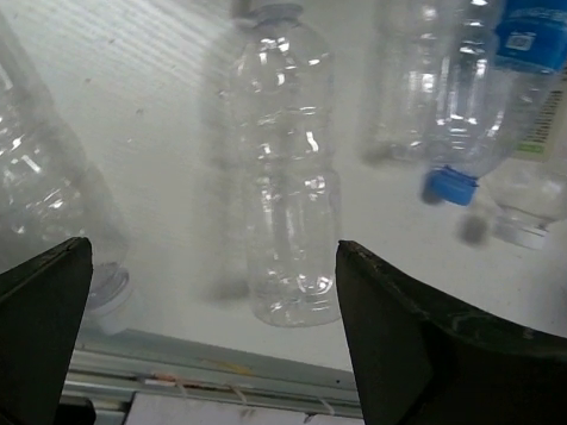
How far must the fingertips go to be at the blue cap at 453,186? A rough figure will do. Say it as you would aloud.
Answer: two hundred ninety-eight millimetres
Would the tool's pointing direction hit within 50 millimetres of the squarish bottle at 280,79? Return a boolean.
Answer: false
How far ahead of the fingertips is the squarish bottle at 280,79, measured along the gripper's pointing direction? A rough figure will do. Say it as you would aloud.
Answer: one hundred seventy-eight millimetres
